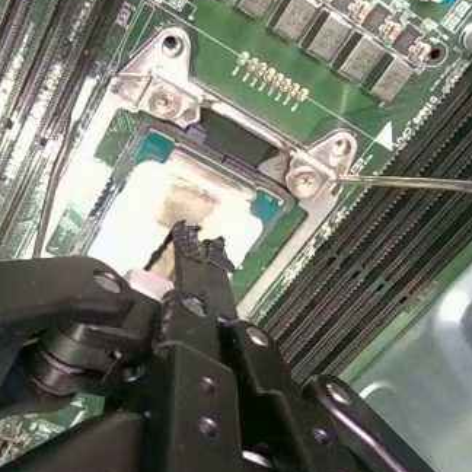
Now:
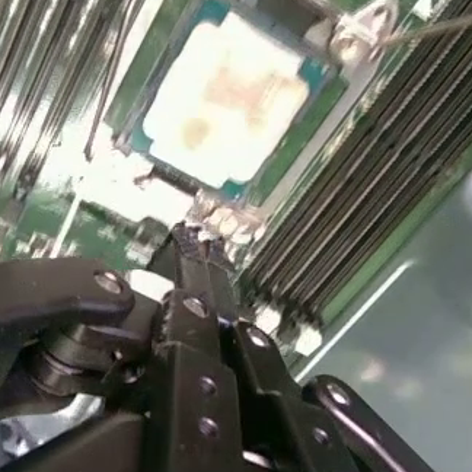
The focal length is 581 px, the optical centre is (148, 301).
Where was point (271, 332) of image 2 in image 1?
hidden
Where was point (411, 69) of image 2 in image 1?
[374, 199]
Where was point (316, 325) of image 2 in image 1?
hidden
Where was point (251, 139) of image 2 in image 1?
hidden
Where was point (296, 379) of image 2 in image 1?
out of view
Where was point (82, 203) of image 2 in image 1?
hidden
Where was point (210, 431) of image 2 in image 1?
on the gripper
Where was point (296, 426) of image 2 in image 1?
on the gripper
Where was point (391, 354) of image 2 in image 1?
out of view
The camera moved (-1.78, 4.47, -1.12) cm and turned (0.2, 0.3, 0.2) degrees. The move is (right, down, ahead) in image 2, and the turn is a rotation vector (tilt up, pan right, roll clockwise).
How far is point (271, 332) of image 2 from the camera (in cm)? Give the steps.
Same point in image 1: hidden, so can't triangulate
Depth ≈ 22.8 cm
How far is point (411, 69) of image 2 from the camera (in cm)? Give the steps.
Same point in image 1: (374, 199)
Lens distortion: small
With the camera's turn undone = (374, 199) rotated by (-0.2, -0.3, -0.2) degrees = (370, 201)
Disparity in y = 201 - 69 = 132 px
Pixels from centre = 201 - 301 = -100 px
Depth = (focal length · move down - pixels from centre · move ahead) / disparity = (581 · 4.47 - (-100) · (-1.12)) / 132 = (2597.07 - 112) / 132 = 2485.07 / 132 = 18.8 cm
